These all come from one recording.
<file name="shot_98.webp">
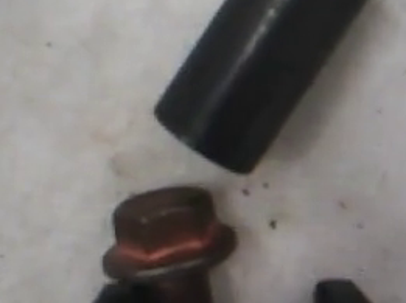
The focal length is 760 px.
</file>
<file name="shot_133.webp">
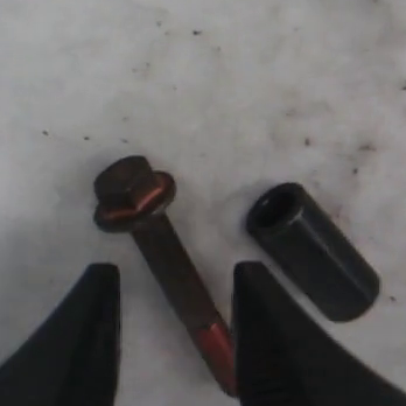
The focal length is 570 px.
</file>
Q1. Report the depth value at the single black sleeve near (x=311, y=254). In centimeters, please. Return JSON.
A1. {"estimate_cm": 13.5}

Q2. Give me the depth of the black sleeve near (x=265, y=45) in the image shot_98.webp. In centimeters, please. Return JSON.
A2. {"estimate_cm": 10.5}

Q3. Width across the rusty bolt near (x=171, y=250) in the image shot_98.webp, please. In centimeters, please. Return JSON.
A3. {"estimate_cm": 1.7}

